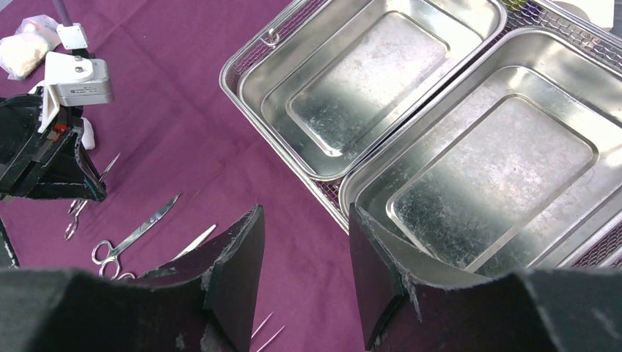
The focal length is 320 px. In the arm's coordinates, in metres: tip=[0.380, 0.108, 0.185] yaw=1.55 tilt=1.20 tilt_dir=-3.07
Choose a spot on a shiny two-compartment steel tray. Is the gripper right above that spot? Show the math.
Shiny two-compartment steel tray: at (491, 181)
Where the gripper would land: (346, 246)
Offset right in the image ≈ 0.135 m
Offset up in the image ≈ 0.055 m
Image right, in the arm's axes = (cos(yaw), sin(yaw)) = (cos(1.55), sin(1.55)) = (0.021, 1.000)
Image up, in the arm's axes = (-sin(yaw), cos(yaw)) = (-1.000, 0.021)
Move = offset right * image right + offset up * image up = 0.135 * (0.021, 1.000) + 0.055 * (-1.000, 0.021) = (-0.052, 0.136) m
Target = tip + move = (0.380, 0.108) + (-0.052, 0.136) = (0.328, 0.244) m
Distance to move = sqrt((-0.052)^2 + 0.136^2) = 0.146 m
Lined up (within 0.02 m)? 0.146 >= 0.02, so no
